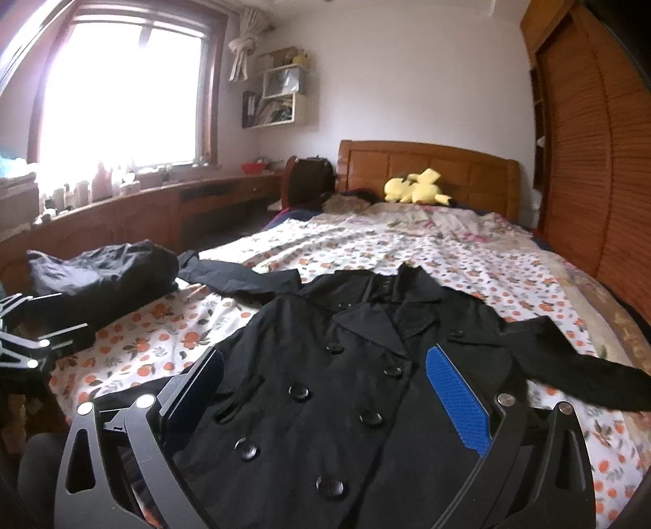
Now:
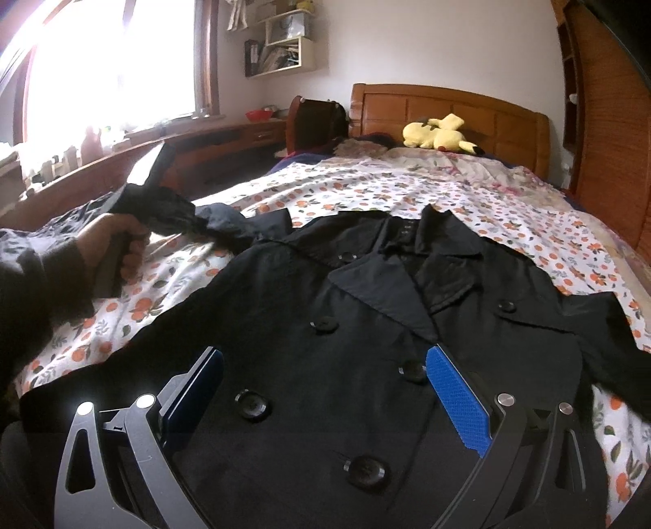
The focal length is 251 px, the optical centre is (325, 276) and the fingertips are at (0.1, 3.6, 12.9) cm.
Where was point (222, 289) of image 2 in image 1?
[260, 328]
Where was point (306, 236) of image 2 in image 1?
[314, 290]
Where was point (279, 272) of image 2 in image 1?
[299, 315]
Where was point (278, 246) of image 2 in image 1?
[295, 298]
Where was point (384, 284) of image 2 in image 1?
[371, 322]
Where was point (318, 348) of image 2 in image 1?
[332, 362]
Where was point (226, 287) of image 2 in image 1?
[262, 326]
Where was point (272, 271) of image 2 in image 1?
[294, 314]
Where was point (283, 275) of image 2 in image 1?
[302, 317]
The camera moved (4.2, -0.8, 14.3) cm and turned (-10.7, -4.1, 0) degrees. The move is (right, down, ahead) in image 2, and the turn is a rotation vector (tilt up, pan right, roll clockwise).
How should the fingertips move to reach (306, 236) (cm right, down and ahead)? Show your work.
Same point in image 1: (314, 290)
Lens distortion: small
Without the rotation = (314, 290) rotated by (10.7, 4.1, 0) degrees = (332, 243)
Shift in x = 332 - 306 = 26 px
Pixels from centre = 332 - 325 = 7 px
Depth = (focal length * move right - pixels from centre * move ahead) / shift = (251 * 4.2 - 7 * 14.3) / 26 = (1054.2 - 100.1) / 26 = 954.1 / 26 = 36.7 cm
Right of the camera ~ -2.9 cm
Down from the camera ~ -6.0 cm
Offset = (right, down, depth) - fingertips = (-2.9, -6.0, 36.7) - (0.1, 3.6, 12.9) = (-3.0, -9.6, 23.8) cm
Would closing now pinch that exact spot? no
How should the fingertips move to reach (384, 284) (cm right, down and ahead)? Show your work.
Same point in image 1: (371, 322)
Lens distortion: small
Without the rotation = (371, 322) rotated by (10.7, 4.1, 0) degrees = (389, 275)
Shift in y = 275 - 284 = -9 px, too small to triangulate
Estimated depth ~ 28.8 cm
Right of the camera = (x - centre x) * depth / focal length = (384 - 325) * 28.8 / 251 = 6.8 cm
Down from the camera = (y - centre y) * depth / focal length = (284 - 276) * 28.8 / 251 = 0.9 cm
Offset = (right, down, depth) - fingertips = (6.8, 0.9, 28.8) - (0.1, 3.6, 12.9) = (6.7, -2.7, 15.9) cm
Would closing now pinch that exact spot? no
